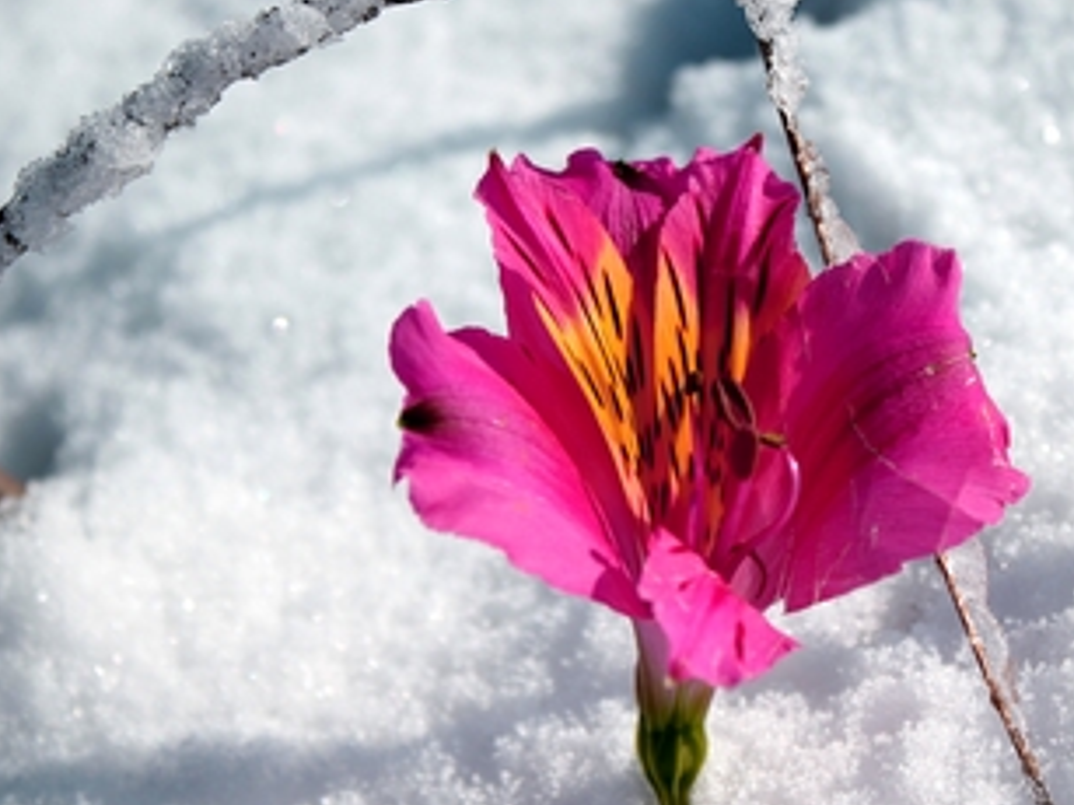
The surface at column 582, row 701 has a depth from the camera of 28.2 centimeters.
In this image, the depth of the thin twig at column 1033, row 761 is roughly 23.8 centimeters.
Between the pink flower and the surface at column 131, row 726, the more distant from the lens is the surface at column 131, row 726.
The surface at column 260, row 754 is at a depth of 28.5 centimeters.
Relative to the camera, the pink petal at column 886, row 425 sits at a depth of 23.7 centimeters.
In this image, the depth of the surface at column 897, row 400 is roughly 23.7 centimeters.
